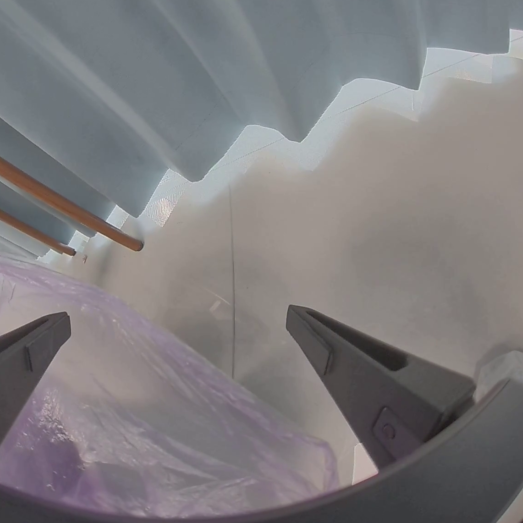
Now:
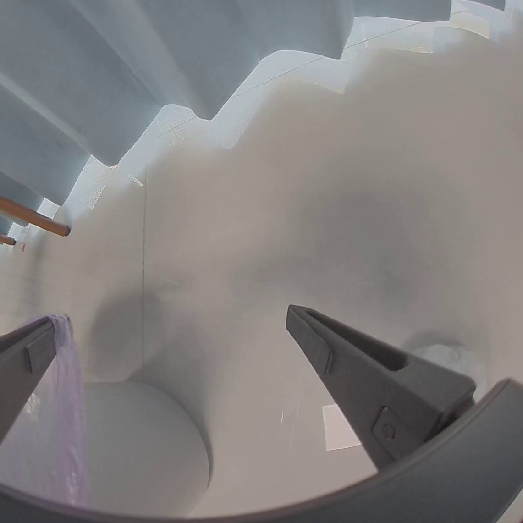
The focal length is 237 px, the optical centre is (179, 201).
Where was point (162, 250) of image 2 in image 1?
[254, 267]
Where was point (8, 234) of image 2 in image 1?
[68, 244]
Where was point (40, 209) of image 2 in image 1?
[111, 221]
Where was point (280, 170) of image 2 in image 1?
[371, 193]
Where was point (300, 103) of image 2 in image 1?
[383, 129]
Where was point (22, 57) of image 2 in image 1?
[122, 69]
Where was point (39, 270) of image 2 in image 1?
[104, 281]
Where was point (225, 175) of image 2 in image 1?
[316, 196]
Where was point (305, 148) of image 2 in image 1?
[393, 172]
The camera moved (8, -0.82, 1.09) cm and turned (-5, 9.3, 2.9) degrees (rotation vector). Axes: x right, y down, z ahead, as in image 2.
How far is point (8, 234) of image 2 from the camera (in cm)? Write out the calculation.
Match in image 1: (68, 244)
Lens distortion: too large to triangulate
Estimated depth ≈ 67.8 cm
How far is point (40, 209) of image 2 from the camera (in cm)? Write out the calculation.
Match in image 1: (111, 221)
Lens distortion: too large to triangulate
Estimated depth ≈ 60.5 cm
